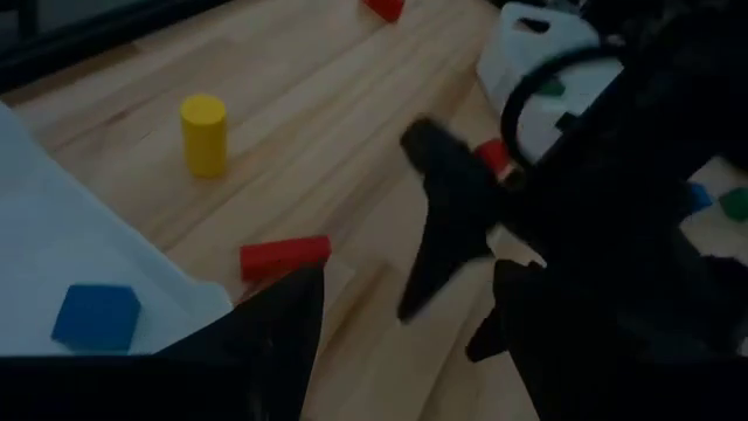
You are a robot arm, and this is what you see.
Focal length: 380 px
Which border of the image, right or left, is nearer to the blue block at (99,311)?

Left.

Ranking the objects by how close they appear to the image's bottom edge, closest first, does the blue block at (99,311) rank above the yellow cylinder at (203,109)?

Yes.

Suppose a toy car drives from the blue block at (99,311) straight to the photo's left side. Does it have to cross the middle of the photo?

No.

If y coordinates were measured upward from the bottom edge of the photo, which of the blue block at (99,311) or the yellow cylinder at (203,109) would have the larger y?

The yellow cylinder.

